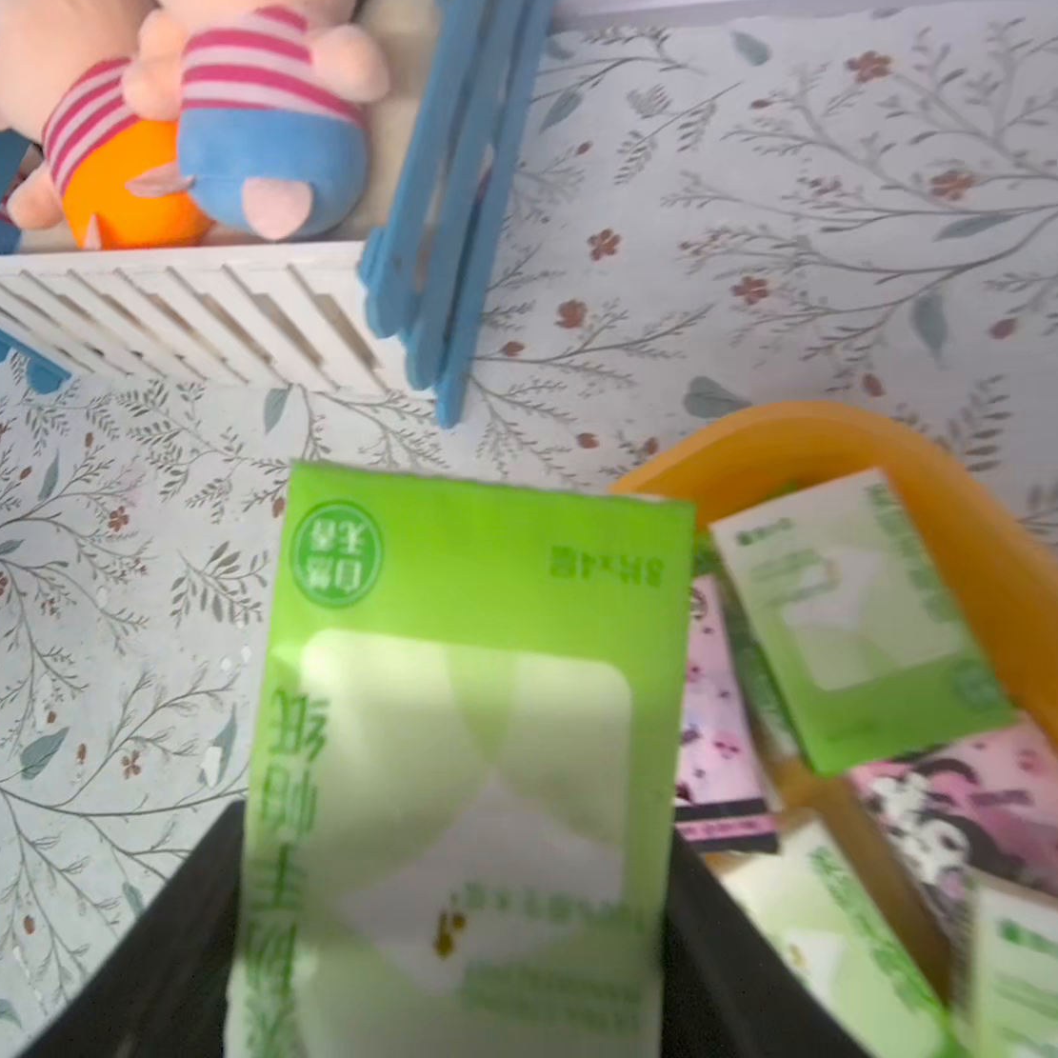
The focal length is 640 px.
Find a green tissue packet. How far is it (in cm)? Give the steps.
Pixel: (469, 718)
Opposite edges: (251, 758), (672, 787)
Apparent span = sqrt((672 - 251)^2 + (787 - 758)^2) = 422 px
True span ≈ 4.9 cm
Distance = focal length * true span / apparent span = 640 * 4.9 / 422 = 7.4 cm
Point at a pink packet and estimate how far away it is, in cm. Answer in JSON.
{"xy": [983, 802], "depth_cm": 18.5}
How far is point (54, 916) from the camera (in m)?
0.30
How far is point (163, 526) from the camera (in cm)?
36.3
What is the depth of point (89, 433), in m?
0.41
